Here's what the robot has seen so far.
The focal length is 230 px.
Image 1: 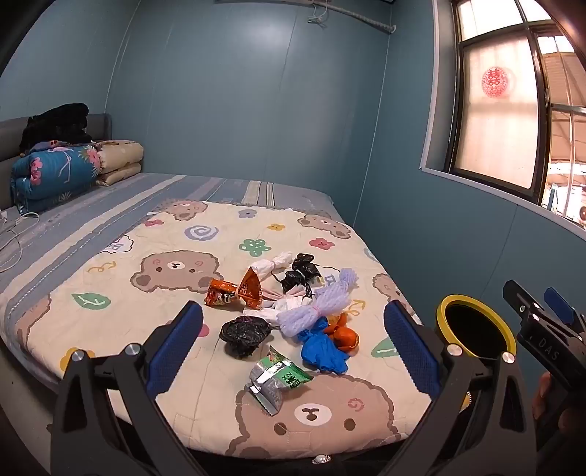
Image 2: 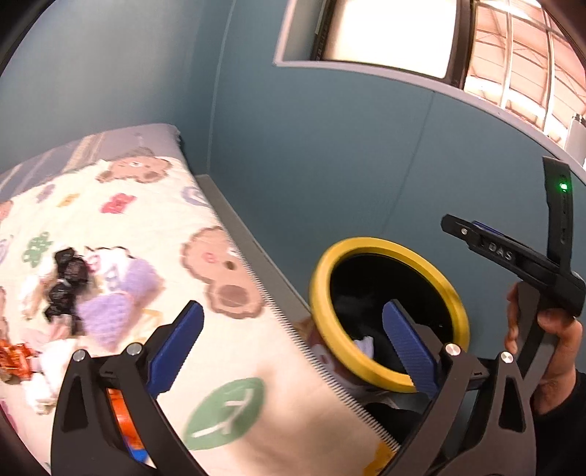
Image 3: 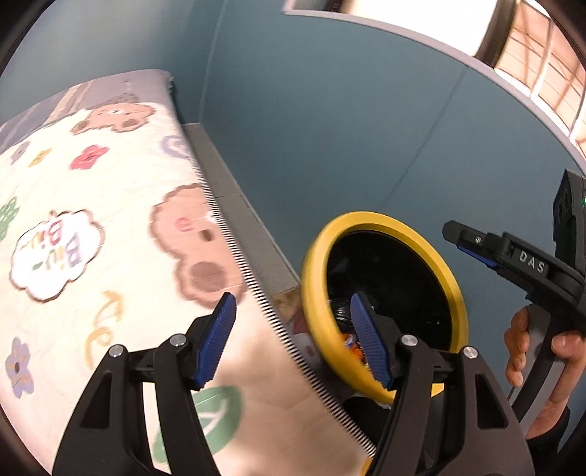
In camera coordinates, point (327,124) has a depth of 55.6 centimeters.
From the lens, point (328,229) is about 27.4 centimeters away.
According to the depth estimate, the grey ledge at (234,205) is 102.7 centimeters from the camera.
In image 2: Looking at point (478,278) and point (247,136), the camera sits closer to point (478,278).
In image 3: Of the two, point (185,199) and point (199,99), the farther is point (199,99).
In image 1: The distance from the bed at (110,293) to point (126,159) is 161.5 centimeters.
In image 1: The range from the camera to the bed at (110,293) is 35.2 centimeters.
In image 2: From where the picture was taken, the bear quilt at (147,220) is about 35.1 centimeters away.
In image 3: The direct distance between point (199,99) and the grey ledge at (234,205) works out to 99.2 centimeters.
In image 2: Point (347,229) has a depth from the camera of 64.5 centimeters.
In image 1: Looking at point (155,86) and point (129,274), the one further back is point (155,86).
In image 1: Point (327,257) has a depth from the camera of 67.7 centimeters.
